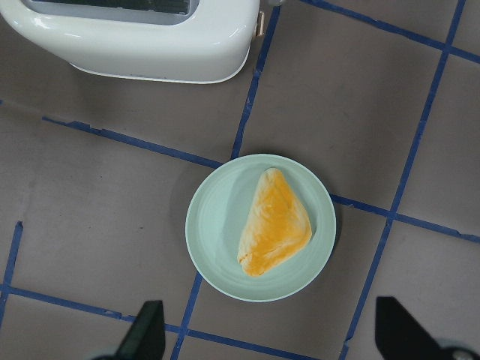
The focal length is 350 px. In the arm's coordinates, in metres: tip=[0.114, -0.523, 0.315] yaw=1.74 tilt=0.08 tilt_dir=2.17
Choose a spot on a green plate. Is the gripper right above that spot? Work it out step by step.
Green plate: pixel (219, 208)
Going straight down, the gripper lands at: (235, 209)
Gap right in the image ≈ -0.022 m
Gap up in the image ≈ 0.003 m
Image right, in the arm's axes = (cos(yaw), sin(yaw)) = (cos(1.74), sin(1.74)) = (-0.168, 0.986)
Image up, in the arm's axes = (-sin(yaw), cos(yaw)) = (-0.986, -0.168)
Move = gap right × image right + gap up × image up = -0.022 × (-0.168, 0.986) + 0.003 × (-0.986, -0.168) = (0.001, -0.022) m
Goal = tip + move = (0.114, -0.523) + (0.001, -0.022) = (0.115, -0.545) m
Length of the move = √(0.001² + (-0.022)²) = 0.022 m
Lined up (within 0.02 m)? 0.022 ≥ 0.02, so no
